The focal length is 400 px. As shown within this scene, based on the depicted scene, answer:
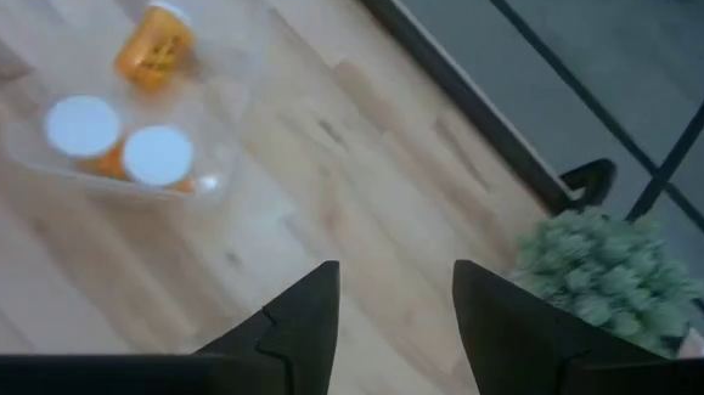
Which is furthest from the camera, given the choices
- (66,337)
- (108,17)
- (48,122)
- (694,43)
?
(694,43)

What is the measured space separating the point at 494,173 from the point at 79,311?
41.8cm

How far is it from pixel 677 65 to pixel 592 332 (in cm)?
271.3

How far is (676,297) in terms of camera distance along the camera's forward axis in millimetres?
295

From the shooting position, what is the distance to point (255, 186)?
1.211 ft

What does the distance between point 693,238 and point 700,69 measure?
102.1cm

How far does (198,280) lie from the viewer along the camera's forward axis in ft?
1.087

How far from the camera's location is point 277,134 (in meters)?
0.391

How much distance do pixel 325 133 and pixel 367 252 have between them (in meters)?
0.128

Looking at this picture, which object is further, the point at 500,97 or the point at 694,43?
the point at 694,43

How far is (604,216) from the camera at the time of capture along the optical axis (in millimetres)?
345

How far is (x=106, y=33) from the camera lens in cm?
37.1

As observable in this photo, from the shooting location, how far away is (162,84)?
0.371 meters

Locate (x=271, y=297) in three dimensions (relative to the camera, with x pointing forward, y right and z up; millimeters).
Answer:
(344, -70, -87)

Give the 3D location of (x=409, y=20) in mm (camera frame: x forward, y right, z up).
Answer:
(461, 67, 206)

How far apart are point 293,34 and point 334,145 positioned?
0.132 meters

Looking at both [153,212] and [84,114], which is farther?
[153,212]

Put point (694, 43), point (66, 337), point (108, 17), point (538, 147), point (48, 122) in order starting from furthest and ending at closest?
point (694, 43)
point (538, 147)
point (108, 17)
point (66, 337)
point (48, 122)

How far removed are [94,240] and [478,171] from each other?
1.244 ft

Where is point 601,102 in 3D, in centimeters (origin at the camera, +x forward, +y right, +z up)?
(180.1, 115.5, 43.9)

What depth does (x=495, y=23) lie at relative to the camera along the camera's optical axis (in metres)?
1.747

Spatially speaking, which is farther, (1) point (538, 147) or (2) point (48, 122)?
(1) point (538, 147)

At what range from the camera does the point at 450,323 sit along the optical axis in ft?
1.258
